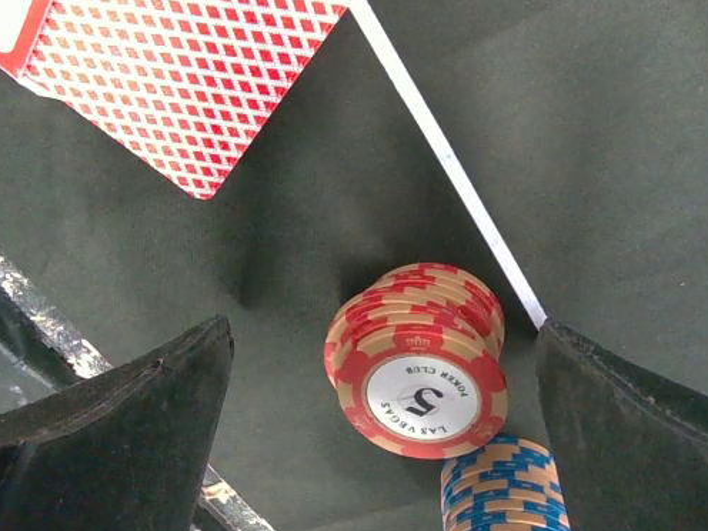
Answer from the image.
- What is the depth value of the red-backed cards at (186, 37)?
1. 4.3 inches
2. 2.3 inches
- 1
- Could you estimate how far the surface at (33, 187) is from the camera?
1. 3.2 inches
2. 6.3 inches
- 2
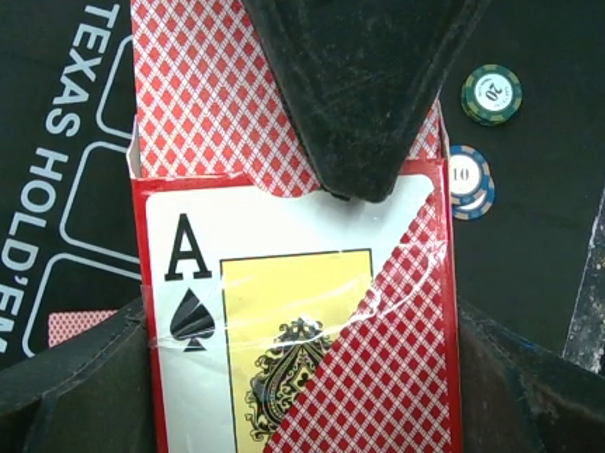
- What is the depth value of the red-patterned card box at (298, 439)?
1. 4.4 inches
2. 2.0 inches
- 1
- Could you estimate how far the surface at (472, 72) is from the camera?
1. 22.9 inches
2. 15.1 inches
- 2
